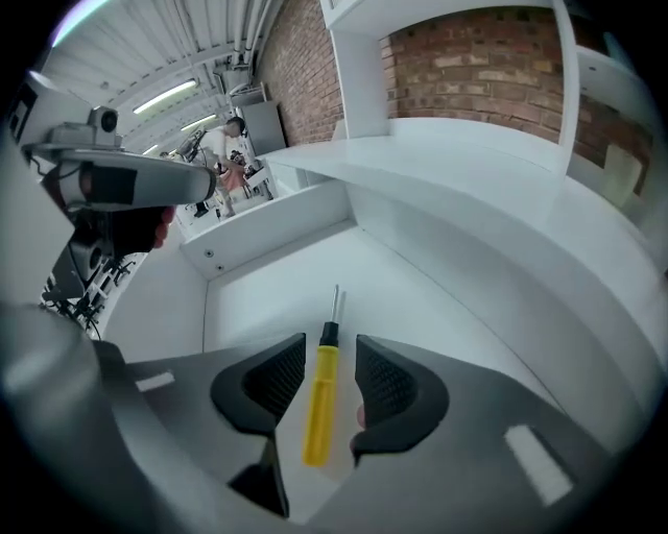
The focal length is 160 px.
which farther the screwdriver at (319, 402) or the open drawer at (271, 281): open drawer
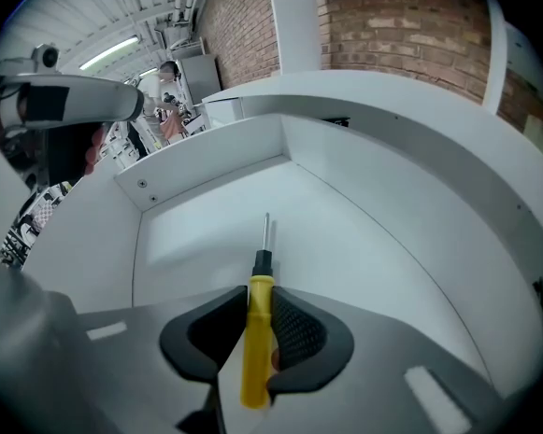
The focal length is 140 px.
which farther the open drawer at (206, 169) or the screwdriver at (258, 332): open drawer
